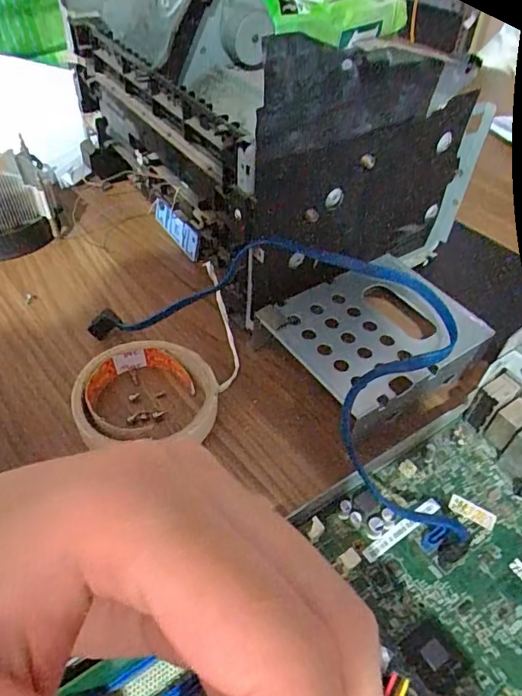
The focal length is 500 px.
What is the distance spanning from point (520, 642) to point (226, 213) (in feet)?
0.931

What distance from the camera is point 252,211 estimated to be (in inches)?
11.81

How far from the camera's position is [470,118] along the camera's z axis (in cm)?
37.8

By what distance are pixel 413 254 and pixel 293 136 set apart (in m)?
0.213

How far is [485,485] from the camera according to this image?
11.76 inches

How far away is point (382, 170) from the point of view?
1.133 ft

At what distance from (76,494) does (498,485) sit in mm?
281

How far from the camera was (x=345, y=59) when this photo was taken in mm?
274

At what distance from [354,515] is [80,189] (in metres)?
0.420

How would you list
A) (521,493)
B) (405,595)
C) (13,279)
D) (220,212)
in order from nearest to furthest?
(405,595) < (521,493) < (220,212) < (13,279)

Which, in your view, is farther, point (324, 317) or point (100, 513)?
point (324, 317)

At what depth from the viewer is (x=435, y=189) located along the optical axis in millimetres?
403

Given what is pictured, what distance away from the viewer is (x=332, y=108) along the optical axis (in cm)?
29.4

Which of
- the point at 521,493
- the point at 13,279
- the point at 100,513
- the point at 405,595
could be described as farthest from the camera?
the point at 13,279

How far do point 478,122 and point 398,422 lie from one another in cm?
23.8

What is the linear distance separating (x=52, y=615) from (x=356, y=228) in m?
0.327

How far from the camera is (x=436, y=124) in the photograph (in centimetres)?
35.4

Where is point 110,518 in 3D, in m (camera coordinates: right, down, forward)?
(-0.025, 0.028, 0.083)

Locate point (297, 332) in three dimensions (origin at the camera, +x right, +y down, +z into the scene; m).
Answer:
(0.024, -0.010, 0.336)

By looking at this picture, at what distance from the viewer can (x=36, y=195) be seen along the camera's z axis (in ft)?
1.365

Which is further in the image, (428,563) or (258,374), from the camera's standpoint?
(258,374)

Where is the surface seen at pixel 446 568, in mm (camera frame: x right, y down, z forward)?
(97, 115, 263)

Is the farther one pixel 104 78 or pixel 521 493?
pixel 104 78
